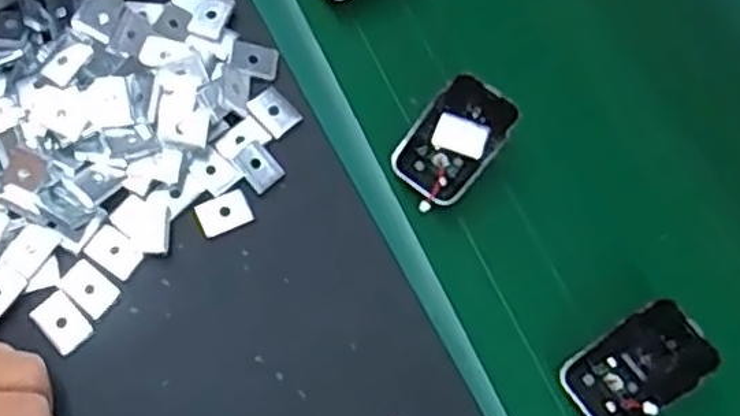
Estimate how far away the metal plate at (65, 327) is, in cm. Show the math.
Edge pixels: (43, 301), (81, 345)
Actual size ≈ 3.0 cm
Size in the image = √((81 - 43)² + (345 - 301)²) = 58 px
Focal length ≈ 810 px
Depth = focal length · actual size / size in the image = 810 · 3.0 / 58 = 41.9 cm
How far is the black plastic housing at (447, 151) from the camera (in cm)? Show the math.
Edge pixels: (504, 95), (419, 203)
Actual size ≈ 7.6 cm
Size in the image = √((504 - 419)² + (203 - 95)²) = 137 px
Depth = focal length · actual size / size in the image = 810 · 7.6 / 137 = 44.9 cm
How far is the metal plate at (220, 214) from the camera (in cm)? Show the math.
Edge pixels: (198, 224), (249, 203)
Actual size ≈ 3.0 cm
Size in the image = √((249 - 198)² + (224 - 203)²) = 55 px
Depth = focal length · actual size / size in the image = 810 · 3.0 / 55 = 44.2 cm
